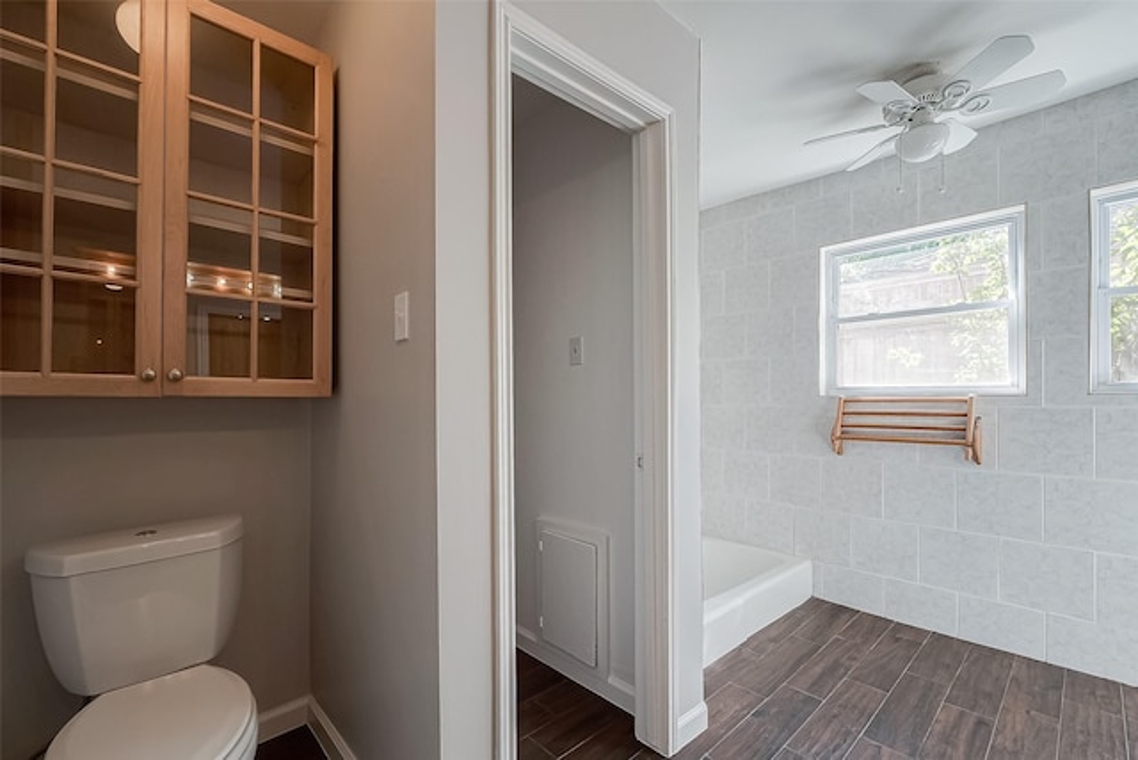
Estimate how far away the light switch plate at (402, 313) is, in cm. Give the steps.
Endpoints: (401, 291), (401, 341)
Actual size ≈ 12.5 cm
Size in pixels = 341 - 291 = 50 px
Focal length ≈ 510 px
Depth = focal length * actual size / size in pixels = 510 * 12.5 / 50 = 127.5 cm
